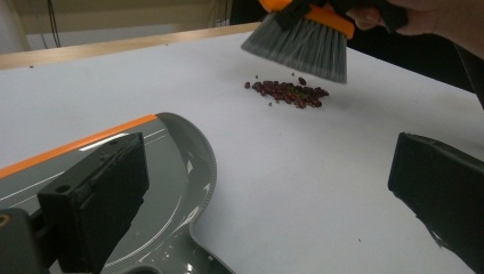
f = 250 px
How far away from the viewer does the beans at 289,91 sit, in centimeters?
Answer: That's 36.6 centimeters.
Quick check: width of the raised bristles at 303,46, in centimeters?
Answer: 6.2 centimeters, roughly.
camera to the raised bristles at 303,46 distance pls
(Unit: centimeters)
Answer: Roughly 30.8 centimeters from the viewpoint.
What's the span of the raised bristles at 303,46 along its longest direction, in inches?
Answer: Around 4.6 inches, longest side.
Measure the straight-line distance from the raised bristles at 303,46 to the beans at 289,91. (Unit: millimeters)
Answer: Estimated: 75 millimeters.
